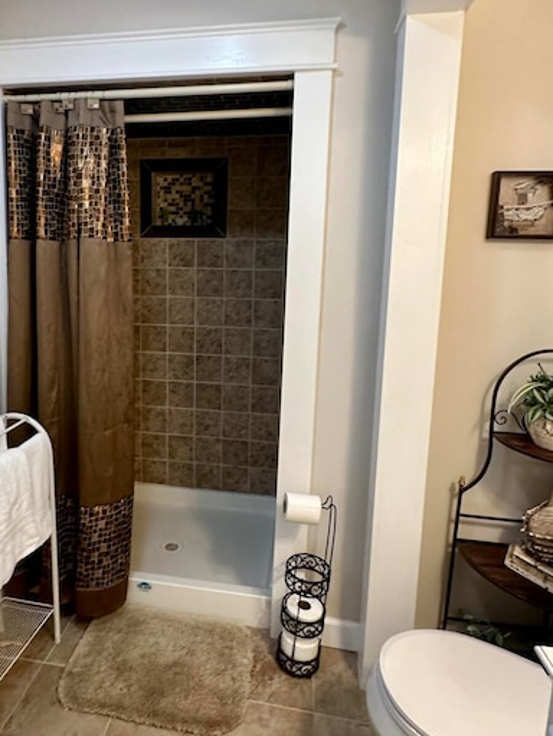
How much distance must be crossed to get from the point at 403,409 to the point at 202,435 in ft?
4.77

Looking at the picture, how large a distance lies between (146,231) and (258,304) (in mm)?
724

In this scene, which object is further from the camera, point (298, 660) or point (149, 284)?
point (149, 284)

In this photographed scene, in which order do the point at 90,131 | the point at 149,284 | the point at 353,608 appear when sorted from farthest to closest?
1. the point at 149,284
2. the point at 353,608
3. the point at 90,131

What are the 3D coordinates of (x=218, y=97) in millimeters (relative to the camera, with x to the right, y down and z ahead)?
(-256, -1163, 2037)

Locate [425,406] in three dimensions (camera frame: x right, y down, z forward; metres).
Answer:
(0.45, 0.11, 1.64)

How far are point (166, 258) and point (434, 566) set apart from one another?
1.86 meters

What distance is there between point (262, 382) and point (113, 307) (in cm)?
114

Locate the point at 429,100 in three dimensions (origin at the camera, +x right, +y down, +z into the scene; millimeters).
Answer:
(431, -776, 1439)

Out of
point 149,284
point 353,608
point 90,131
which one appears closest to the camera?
point 90,131

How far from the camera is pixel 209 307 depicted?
8.74 feet

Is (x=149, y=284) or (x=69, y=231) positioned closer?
(x=69, y=231)

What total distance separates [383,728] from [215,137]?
2.38 meters

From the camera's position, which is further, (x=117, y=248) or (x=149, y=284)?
(x=149, y=284)

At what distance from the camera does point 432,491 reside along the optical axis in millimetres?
1877

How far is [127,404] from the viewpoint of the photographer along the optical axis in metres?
1.88

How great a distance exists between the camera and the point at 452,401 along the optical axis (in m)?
1.80

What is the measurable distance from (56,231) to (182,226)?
3.11ft

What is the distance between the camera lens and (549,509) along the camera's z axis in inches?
66.6

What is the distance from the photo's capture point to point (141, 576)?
6.84ft

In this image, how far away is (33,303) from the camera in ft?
5.79

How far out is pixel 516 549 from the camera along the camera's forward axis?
1.74m

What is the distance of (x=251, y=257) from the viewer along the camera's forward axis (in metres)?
2.59
